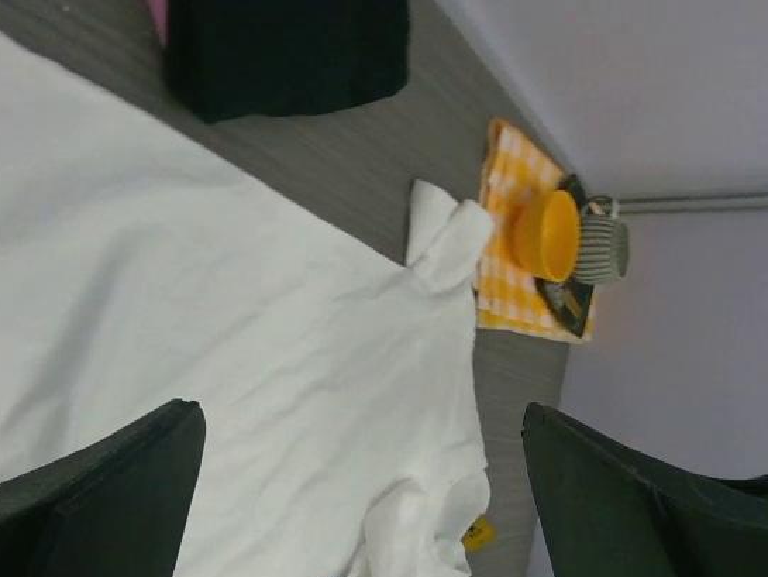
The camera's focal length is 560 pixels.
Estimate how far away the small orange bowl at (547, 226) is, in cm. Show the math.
Actual size ≈ 10.0 cm
Opposite edges: (540, 276), (552, 193)
Size in the image = √((552 - 540)² + (276 - 193)²) = 84 px
Depth = focal length × actual size / size in the image = 560 × 10.0 / 84 = 66.7 cm
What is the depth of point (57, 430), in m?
0.313
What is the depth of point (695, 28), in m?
0.558
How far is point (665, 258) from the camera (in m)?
0.909
